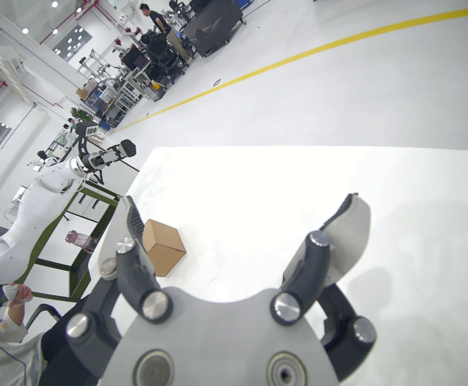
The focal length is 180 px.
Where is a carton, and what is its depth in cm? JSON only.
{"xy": [163, 244], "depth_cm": 35.3}
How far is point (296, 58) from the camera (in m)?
1.69
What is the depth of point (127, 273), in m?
0.07
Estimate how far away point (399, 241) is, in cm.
19.1
